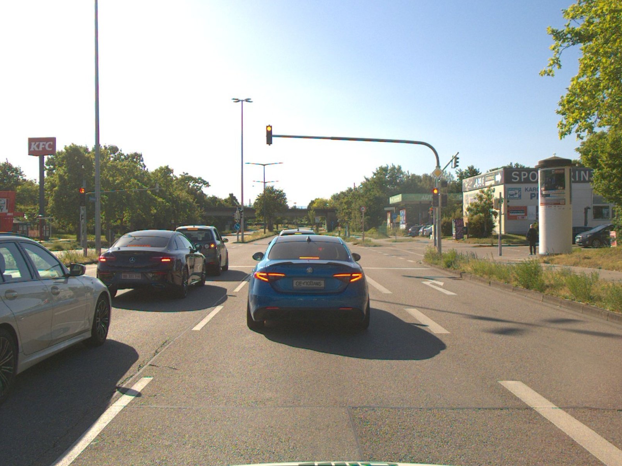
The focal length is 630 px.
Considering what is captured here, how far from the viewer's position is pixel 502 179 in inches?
2359

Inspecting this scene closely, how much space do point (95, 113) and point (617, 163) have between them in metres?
22.7

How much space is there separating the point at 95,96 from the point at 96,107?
479mm

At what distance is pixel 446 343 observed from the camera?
28.3 feet

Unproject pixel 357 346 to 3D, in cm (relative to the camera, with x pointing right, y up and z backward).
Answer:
(61, -145, -834)

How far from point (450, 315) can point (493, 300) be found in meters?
3.20

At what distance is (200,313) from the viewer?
11365 millimetres

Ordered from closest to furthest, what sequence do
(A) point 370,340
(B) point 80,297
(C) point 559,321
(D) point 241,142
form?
1. (B) point 80,297
2. (A) point 370,340
3. (C) point 559,321
4. (D) point 241,142

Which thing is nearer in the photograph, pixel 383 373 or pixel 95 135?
pixel 383 373

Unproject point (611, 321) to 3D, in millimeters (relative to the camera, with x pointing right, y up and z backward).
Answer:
(5279, -1486, -10990)

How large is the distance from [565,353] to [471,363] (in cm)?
159

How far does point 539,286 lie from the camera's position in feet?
49.3

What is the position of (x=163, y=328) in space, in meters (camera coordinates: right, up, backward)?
(-2.28, -1.41, -9.72)

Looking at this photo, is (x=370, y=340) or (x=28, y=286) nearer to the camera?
(x=28, y=286)

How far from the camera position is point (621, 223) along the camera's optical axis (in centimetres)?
2080

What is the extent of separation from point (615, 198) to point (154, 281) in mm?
15386

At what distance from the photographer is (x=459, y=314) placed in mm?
11570

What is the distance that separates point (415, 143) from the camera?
29240mm

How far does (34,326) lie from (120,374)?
3.37 ft

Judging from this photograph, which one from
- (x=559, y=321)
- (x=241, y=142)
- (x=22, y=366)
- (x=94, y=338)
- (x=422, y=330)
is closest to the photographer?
(x=22, y=366)

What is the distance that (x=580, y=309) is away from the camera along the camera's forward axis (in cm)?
1254

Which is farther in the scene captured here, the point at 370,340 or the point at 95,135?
the point at 95,135

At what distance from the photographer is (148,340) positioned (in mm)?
8558
